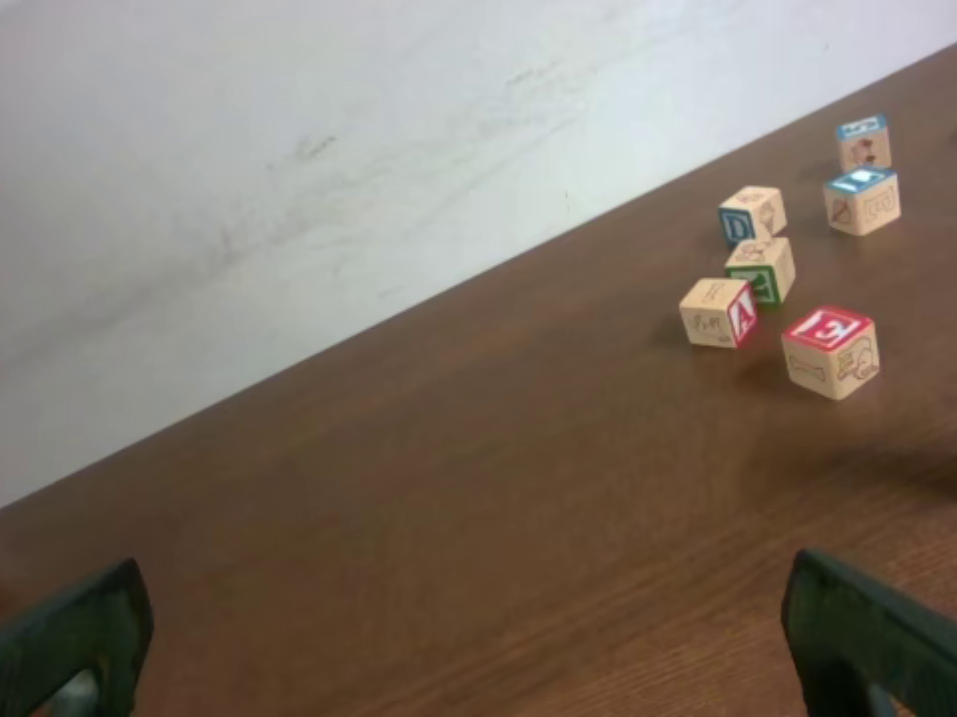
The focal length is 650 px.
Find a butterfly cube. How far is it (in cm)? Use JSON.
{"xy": [832, 338], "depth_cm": 30.8}
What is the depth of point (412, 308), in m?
0.631
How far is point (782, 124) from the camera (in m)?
0.605
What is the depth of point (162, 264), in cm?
58.0
